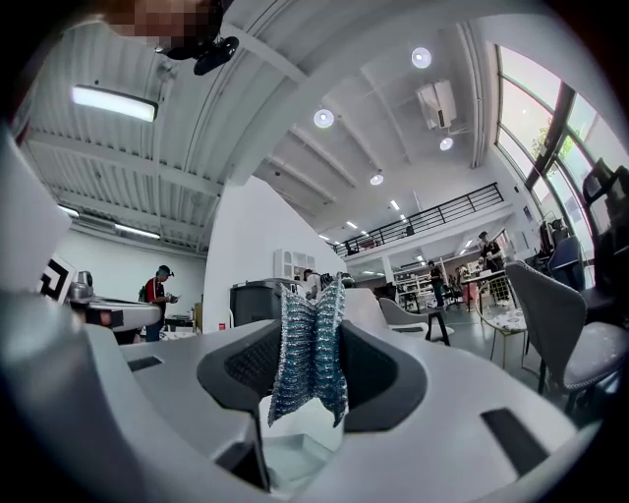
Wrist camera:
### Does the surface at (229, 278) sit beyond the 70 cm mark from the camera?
Yep.

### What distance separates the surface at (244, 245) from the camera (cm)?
244.5 cm.

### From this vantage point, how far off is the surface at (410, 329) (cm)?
80.6 cm.

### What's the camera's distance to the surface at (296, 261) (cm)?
309.2 cm.

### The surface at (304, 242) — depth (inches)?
147.6 in.

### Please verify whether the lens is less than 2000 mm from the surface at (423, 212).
Nope.

